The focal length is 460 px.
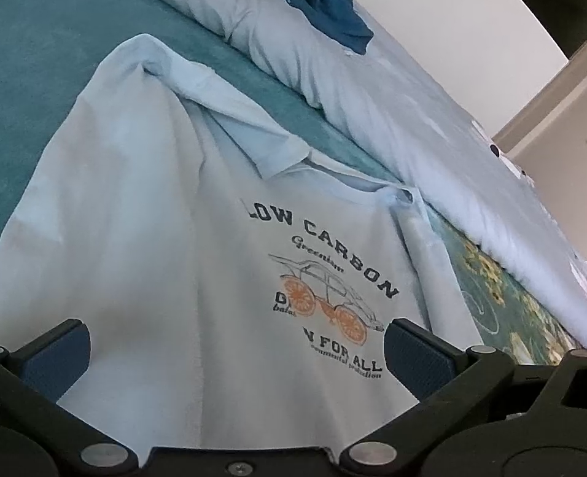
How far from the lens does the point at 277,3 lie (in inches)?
18.74

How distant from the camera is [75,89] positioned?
0.788 feet

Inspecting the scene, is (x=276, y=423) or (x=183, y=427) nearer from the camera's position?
(x=183, y=427)

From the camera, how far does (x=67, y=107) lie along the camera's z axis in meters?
0.23

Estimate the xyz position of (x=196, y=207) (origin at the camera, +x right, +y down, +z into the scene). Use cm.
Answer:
(-5.1, -1.6, 24.0)

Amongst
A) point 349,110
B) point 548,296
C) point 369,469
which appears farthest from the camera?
point 548,296

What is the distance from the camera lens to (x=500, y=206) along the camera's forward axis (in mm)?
662

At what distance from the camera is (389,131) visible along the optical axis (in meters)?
0.50

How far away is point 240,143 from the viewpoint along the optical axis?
31.0 centimetres

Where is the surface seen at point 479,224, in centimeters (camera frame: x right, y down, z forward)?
(24.4, -1.5, 56.7)

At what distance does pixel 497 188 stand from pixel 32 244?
0.78 metres

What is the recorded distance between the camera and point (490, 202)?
60.9 cm

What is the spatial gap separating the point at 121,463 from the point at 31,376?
0.171 ft

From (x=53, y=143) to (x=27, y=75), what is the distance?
0.07m

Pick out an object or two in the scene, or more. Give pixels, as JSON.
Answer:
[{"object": "shirt", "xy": [173, 230]}, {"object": "quilt", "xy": [419, 95]}]

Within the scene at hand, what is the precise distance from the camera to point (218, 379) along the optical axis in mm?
179

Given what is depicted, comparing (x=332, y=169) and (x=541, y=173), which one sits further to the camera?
(x=541, y=173)

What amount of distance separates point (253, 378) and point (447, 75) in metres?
1.83
